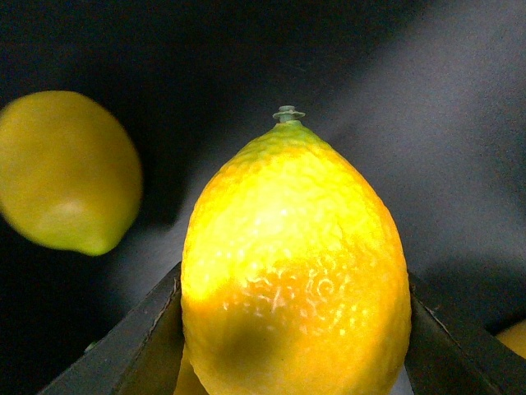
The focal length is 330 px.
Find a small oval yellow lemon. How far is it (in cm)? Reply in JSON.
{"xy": [296, 247], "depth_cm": 6.9}
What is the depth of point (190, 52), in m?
0.158
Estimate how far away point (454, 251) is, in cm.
13.5
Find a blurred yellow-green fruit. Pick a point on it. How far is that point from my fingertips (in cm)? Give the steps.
Where the fingertips would meet: at (288, 275), depth ≈ 10.0 cm
Blurred yellow-green fruit: at (66, 173), depth ≈ 12.6 cm
Ahead = object depth - fingertip depth = 12.6 - 10.0 = 2.6 cm
Right of the fingertips ≈ -8.4 cm
Down from the fingertips ≈ -3.3 cm
Straight-line distance = √(ahead² + right² + down²) = √(2.6² + (-8.4)² + (-3.3)²) = 9.4 cm
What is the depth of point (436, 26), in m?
0.131
